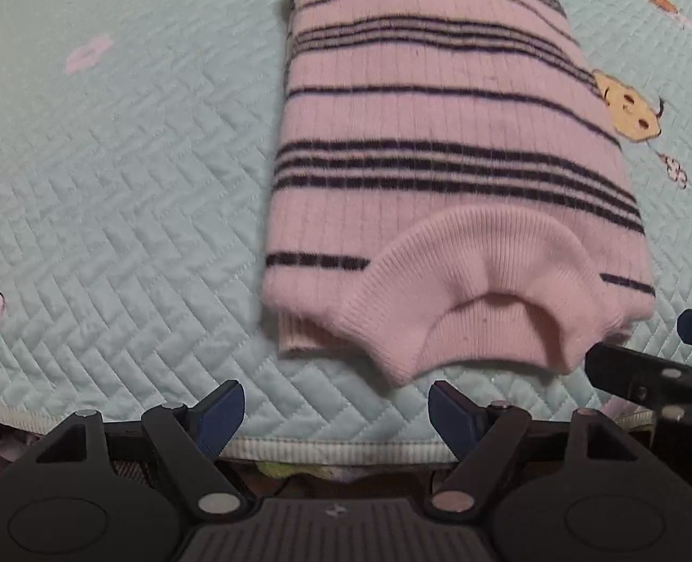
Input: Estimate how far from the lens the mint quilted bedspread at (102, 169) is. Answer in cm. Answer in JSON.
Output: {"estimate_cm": 23.2}
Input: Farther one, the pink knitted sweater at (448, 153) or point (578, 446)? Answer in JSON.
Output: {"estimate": "pink knitted sweater at (448, 153)"}
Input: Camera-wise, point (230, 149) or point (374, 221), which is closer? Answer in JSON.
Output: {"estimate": "point (374, 221)"}
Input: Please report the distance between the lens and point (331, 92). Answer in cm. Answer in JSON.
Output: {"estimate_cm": 20.0}
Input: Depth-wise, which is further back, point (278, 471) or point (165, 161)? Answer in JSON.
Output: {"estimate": "point (165, 161)"}
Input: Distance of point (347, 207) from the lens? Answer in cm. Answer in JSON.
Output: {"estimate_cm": 18.7}
